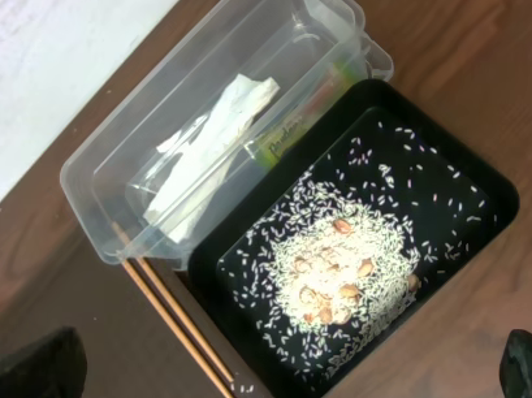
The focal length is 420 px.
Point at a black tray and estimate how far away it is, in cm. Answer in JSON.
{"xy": [461, 191], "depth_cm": 38.3}
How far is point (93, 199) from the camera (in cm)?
42.0
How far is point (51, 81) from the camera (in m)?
0.526
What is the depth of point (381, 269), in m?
0.393
